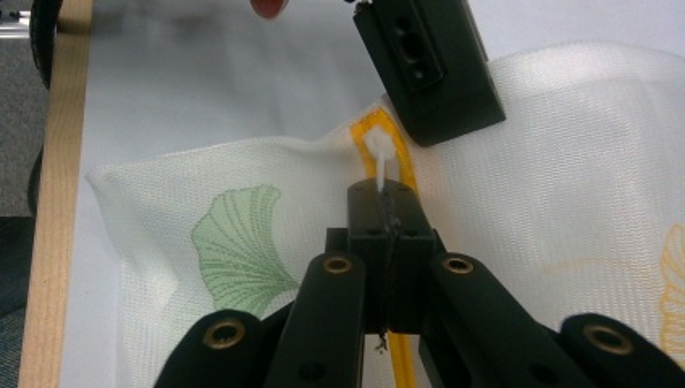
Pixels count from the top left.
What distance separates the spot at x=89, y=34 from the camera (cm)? Approx. 16.7 cm
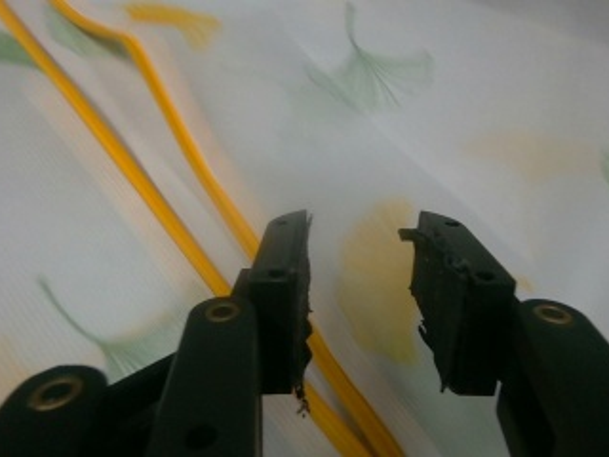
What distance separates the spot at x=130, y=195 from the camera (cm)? Approx. 15.5 cm
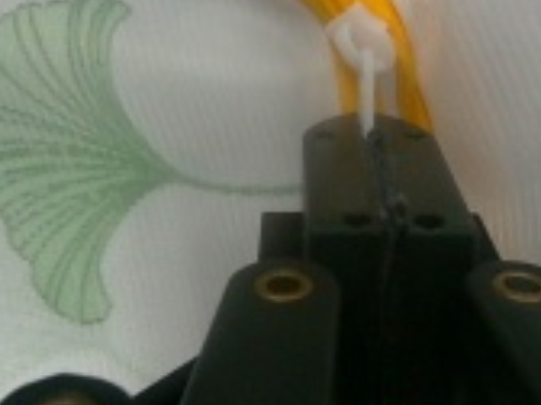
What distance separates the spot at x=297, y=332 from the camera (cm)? Approx. 6.6 cm
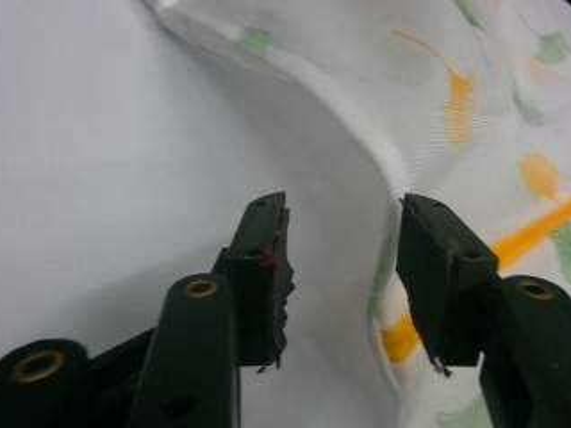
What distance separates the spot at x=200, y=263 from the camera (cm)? Approx. 15.5 cm
